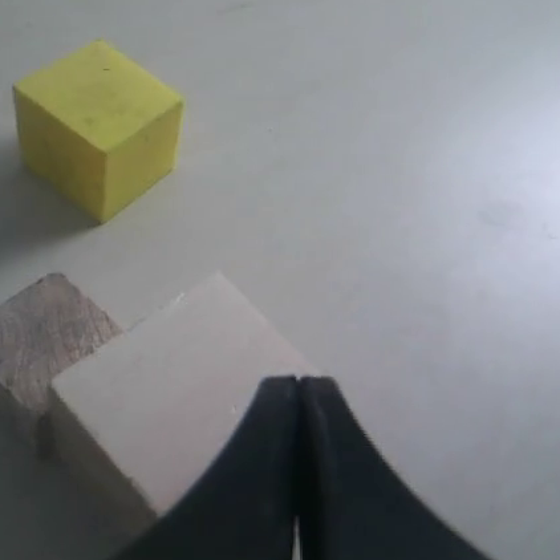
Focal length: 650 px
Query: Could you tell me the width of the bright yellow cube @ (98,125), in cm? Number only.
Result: 8.7
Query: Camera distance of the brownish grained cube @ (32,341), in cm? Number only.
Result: 25.9
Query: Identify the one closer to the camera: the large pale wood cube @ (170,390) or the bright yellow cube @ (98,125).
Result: large pale wood cube
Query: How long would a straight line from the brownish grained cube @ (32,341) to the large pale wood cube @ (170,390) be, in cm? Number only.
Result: 6.5
